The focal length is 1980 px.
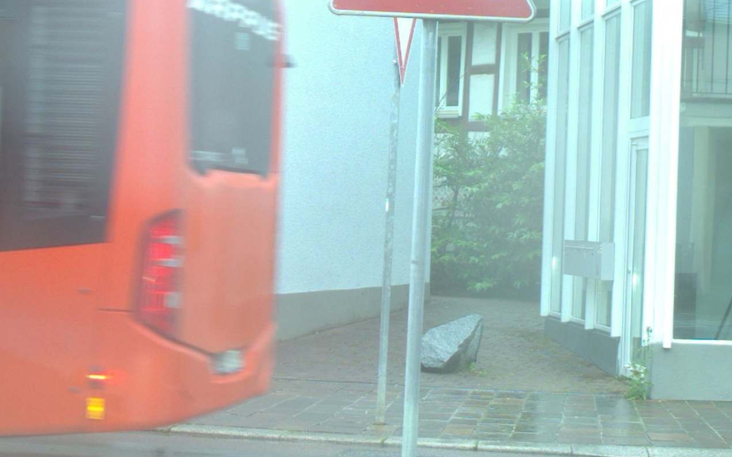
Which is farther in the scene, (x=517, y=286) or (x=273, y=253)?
(x=517, y=286)

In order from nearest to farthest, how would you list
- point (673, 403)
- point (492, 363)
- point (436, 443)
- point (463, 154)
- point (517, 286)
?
point (436, 443) → point (673, 403) → point (492, 363) → point (517, 286) → point (463, 154)

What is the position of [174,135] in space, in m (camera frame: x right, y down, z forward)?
(-0.99, -0.48, 10.17)

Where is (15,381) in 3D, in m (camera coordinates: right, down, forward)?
(-1.84, 0.80, 10.34)

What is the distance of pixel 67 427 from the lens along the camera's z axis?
1028 centimetres

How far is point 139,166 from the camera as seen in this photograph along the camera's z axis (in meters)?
10.4

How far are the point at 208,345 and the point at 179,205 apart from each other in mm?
734

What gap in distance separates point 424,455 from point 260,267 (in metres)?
3.06

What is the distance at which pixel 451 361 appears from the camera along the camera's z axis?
17.5 metres

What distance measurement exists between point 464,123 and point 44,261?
64.1 feet

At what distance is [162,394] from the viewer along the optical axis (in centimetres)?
1015

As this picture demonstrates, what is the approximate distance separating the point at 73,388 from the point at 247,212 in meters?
1.28

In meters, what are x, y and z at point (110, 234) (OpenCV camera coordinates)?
(-1.32, 0.03, 10.22)

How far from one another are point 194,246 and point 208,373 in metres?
0.66

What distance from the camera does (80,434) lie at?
10.2 m

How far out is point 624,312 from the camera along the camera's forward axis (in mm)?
18727

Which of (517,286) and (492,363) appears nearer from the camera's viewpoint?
(492,363)

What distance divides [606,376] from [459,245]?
897 cm

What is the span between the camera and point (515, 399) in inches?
645

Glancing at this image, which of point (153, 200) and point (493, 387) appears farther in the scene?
point (493, 387)

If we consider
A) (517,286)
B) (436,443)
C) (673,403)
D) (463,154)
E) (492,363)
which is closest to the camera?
(436,443)

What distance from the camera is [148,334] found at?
402 inches

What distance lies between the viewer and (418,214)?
2347 cm
